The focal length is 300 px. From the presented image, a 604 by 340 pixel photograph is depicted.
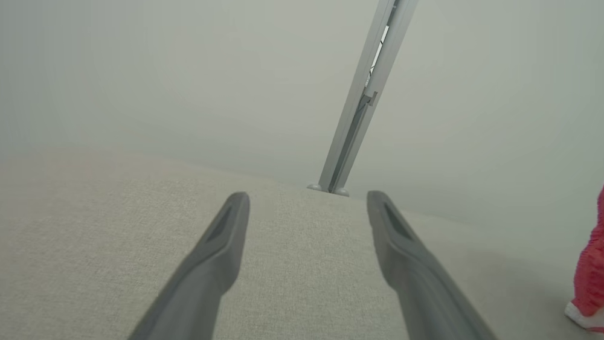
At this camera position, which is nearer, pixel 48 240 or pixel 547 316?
pixel 48 240

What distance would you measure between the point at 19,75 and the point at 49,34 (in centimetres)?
12.5

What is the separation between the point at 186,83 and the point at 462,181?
0.728 m

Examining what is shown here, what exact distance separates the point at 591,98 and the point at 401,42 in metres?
0.509

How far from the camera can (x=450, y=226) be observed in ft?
1.579

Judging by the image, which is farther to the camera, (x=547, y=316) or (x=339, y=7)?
(x=339, y=7)

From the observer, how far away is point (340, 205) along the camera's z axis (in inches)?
17.44

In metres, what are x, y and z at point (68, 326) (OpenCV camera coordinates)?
(-0.153, 0.103, 0.198)

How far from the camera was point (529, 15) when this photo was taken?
60.7 cm

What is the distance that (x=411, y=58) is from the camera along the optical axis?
650 mm

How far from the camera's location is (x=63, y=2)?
0.568m

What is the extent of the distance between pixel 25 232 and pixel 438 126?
75.2cm

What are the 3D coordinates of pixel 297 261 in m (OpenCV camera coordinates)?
(-0.005, 0.091, 0.302)

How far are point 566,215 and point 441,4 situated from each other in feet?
2.368

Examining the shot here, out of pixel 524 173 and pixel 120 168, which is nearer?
pixel 120 168

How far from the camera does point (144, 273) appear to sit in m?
0.247

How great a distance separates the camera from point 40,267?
0.232 meters

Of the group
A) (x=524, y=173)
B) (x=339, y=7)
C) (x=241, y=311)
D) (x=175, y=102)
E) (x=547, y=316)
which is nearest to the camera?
(x=241, y=311)

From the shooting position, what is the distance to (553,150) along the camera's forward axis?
749 millimetres

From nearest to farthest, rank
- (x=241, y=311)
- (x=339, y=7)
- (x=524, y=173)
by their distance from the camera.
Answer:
(x=241, y=311) → (x=339, y=7) → (x=524, y=173)

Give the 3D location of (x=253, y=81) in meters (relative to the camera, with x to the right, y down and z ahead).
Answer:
(-0.106, -0.193, 0.655)

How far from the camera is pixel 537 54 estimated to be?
2.111ft

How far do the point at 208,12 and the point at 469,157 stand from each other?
70.0cm
